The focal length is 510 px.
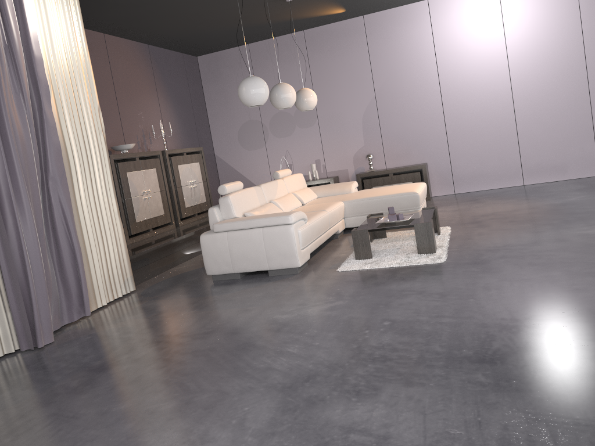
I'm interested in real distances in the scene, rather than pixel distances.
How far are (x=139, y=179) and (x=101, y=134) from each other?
5.58 feet

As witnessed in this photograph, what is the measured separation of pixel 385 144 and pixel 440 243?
3778mm

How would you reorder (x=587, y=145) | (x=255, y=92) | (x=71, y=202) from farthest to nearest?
(x=587, y=145), (x=255, y=92), (x=71, y=202)

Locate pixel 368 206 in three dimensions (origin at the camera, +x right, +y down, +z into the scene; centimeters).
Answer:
(83, 10, 604)

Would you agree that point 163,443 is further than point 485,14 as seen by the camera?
No

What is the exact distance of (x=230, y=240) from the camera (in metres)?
4.63

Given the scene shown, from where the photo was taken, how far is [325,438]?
1.88 meters

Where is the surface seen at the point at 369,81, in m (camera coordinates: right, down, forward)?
(1.16, -1.86, 8.22)

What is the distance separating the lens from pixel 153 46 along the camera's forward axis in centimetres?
782

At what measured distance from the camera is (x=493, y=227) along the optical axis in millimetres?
5063

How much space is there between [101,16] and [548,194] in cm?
589

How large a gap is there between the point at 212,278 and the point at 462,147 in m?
4.83

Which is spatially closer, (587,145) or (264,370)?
(264,370)

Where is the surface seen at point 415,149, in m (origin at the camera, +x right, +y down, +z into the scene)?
(1.87, -0.76, 8.14)

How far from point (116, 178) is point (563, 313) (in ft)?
16.1

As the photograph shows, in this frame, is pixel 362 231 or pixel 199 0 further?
pixel 199 0

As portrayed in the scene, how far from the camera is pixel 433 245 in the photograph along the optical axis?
437cm

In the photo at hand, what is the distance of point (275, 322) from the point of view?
3.30m

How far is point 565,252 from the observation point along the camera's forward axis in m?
3.77

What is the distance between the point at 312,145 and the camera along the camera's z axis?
8663mm

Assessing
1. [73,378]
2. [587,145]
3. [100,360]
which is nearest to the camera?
[73,378]

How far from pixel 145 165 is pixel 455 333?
491 centimetres

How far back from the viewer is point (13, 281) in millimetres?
3485
